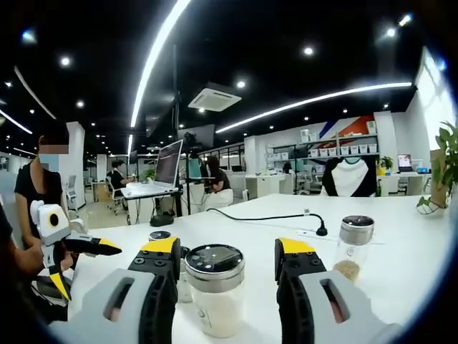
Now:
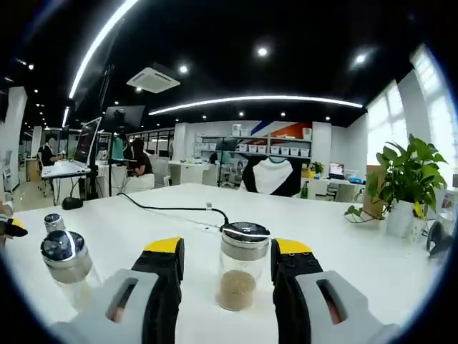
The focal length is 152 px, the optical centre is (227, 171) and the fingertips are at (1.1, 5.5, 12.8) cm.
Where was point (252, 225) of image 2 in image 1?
[360, 217]
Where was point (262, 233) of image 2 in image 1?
[368, 222]
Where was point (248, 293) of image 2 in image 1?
[354, 280]
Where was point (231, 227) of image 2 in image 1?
[348, 220]
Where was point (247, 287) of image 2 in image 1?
[353, 274]
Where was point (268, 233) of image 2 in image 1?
[371, 222]
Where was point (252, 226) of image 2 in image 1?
[361, 218]
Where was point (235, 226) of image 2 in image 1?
[349, 219]
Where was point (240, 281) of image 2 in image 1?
[348, 269]
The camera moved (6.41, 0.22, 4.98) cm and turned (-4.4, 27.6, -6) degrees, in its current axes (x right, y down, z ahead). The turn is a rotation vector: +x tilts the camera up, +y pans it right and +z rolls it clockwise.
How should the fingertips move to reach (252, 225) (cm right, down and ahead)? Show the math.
Same point in image 1: (360, 217)
Lens distortion: too large to triangulate
Estimated depth ≈ 17.0 cm
Right of the camera ≈ 2.9 cm
Down from the camera ≈ 6.3 cm
From the fingertips = (right, down, depth) − fingertips = (2.9, 6.3, 17.0) − (1.1, 5.5, 12.8) = (1.8, 0.8, 4.2) cm
Would the fingertips close on that exact spot? no
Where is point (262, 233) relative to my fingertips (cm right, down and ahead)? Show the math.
Same point in image 1: (368, 222)
Lens distortion: too large to triangulate
Estimated depth ≈ 15.1 cm
Right of the camera ≈ 3.7 cm
Down from the camera ≈ 6.6 cm
From the fingertips = (right, down, depth) − fingertips = (3.7, 6.6, 15.1) − (1.1, 5.5, 12.8) = (2.6, 1.1, 2.3) cm
Would the fingertips close on that exact spot? no
